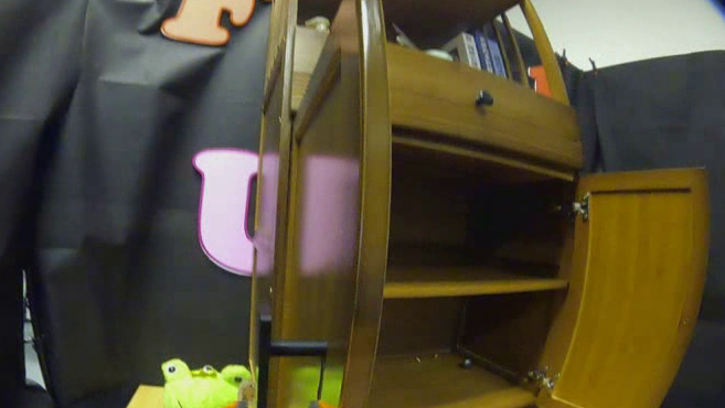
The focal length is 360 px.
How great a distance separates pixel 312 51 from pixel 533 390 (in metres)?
0.80

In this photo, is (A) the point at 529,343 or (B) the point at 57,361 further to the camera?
(A) the point at 529,343

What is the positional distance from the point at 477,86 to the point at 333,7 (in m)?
0.55

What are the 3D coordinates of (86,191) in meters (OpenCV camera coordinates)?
(-0.455, -0.040, 0.460)

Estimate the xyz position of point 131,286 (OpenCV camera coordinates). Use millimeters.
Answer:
(-437, 173, 552)

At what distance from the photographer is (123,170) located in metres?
0.53

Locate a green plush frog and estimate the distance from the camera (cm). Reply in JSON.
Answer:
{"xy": [198, 392], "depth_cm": 38.2}

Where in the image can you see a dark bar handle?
(291, 350)

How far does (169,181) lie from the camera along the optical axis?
615 mm

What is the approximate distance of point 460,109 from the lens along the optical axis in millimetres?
465

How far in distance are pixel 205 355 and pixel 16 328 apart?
413mm

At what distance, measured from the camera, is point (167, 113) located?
23.73 inches

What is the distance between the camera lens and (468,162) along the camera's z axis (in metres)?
0.52

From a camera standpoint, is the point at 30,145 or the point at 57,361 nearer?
the point at 30,145

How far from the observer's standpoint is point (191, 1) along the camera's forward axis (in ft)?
2.11

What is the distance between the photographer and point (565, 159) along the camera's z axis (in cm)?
54.7

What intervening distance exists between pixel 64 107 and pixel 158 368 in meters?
0.63

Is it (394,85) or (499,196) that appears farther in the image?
(499,196)

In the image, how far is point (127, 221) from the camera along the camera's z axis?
532 millimetres
